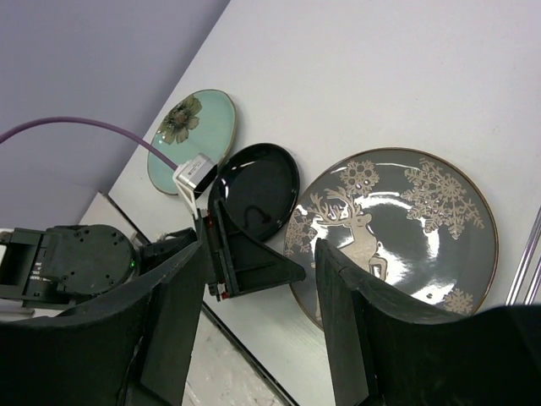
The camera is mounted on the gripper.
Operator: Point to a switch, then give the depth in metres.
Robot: Switch not found.
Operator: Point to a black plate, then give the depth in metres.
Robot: (258,186), 0.467 m
